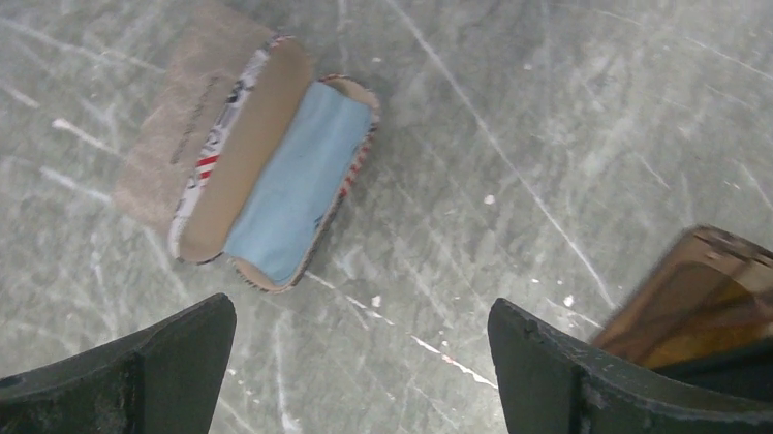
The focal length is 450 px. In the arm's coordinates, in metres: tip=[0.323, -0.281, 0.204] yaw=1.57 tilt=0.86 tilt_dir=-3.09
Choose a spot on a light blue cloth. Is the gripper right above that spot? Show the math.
Light blue cloth: at (270, 238)
Spot straight below the gripper: (384, 268)
Offset right in the picture ≈ -0.083 m
Offset up in the picture ≈ 0.022 m
Picture right, in the arm's axes = (cos(yaw), sin(yaw)) = (cos(1.57), sin(1.57)) = (0.001, 1.000)
Picture up, in the arm's axes = (-sin(yaw), cos(yaw)) = (-1.000, 0.001)
Move = offset right × picture right + offset up × picture up = -0.083 × (0.001, 1.000) + 0.022 × (-1.000, 0.001) = (-0.022, -0.083) m
Target = tip + move = (0.323, -0.281) + (-0.022, -0.083) = (0.301, -0.364) m
Distance to move = √((-0.022)² + (-0.083)²) = 0.086 m
Lined up (within 0.02 m)? 0.086 ≥ 0.02, so no
